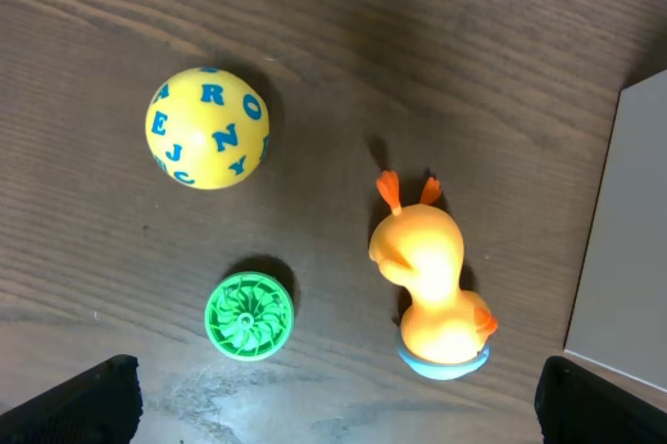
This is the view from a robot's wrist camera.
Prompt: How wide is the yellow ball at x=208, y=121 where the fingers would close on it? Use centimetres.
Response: 6 cm

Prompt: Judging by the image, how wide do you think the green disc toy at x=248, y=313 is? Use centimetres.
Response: 5 cm

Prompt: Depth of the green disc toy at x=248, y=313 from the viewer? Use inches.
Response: 9 in

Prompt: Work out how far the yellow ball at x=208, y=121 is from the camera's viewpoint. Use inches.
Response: 8 in

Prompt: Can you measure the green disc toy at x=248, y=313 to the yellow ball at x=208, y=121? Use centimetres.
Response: 11 cm

